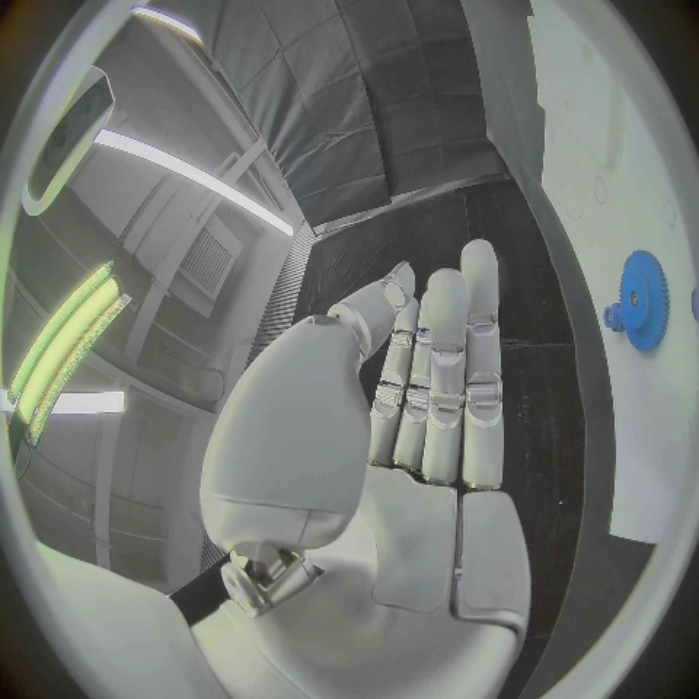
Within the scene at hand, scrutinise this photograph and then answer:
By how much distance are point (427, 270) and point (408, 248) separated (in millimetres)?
163

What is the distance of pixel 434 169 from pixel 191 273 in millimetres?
1919

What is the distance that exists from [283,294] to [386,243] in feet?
2.448

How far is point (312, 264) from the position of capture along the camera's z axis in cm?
125.7

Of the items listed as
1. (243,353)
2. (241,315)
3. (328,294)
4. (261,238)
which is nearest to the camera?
(328,294)

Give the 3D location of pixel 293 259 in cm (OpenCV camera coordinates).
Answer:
(-46.7, -57.3, 143.8)

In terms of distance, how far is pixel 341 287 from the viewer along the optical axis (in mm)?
1013

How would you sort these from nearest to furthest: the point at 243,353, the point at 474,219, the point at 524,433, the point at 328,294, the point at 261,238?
the point at 524,433 < the point at 474,219 < the point at 328,294 < the point at 243,353 < the point at 261,238

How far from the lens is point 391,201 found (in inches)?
42.13

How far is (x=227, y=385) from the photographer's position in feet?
4.081

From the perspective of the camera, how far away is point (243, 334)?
143.4 cm

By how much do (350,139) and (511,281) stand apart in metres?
0.936

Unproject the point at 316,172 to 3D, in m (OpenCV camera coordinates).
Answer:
(-0.218, -0.859, 0.987)

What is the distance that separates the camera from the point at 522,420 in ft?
1.591

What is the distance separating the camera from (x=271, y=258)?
5.703 feet

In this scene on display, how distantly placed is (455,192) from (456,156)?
0.541 feet

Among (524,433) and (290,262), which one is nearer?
(524,433)

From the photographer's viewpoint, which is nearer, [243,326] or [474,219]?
[474,219]

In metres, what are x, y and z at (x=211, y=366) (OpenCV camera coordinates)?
(-1.197, 0.102, 1.416)

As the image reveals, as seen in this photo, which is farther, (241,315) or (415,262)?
(241,315)

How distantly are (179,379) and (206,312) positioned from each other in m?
0.524

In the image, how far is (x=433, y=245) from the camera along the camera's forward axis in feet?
2.704

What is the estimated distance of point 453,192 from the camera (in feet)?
2.870
